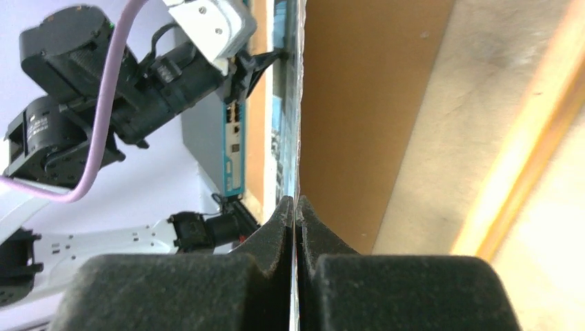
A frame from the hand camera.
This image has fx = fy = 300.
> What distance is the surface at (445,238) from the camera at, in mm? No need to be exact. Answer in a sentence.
I'd say 247 millimetres.
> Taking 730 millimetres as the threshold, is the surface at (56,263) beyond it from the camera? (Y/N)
N.
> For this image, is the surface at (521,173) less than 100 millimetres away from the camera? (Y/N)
N.
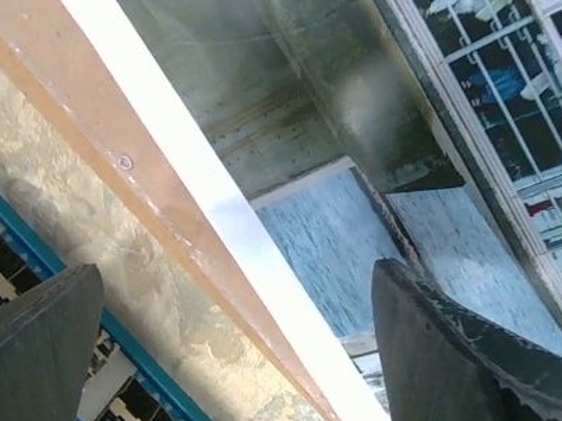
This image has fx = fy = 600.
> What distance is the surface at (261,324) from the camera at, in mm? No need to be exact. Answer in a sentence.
I'd say 191 millimetres.
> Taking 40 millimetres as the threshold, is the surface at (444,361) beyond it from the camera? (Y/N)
Y.
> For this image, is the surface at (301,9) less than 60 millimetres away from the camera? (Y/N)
N.
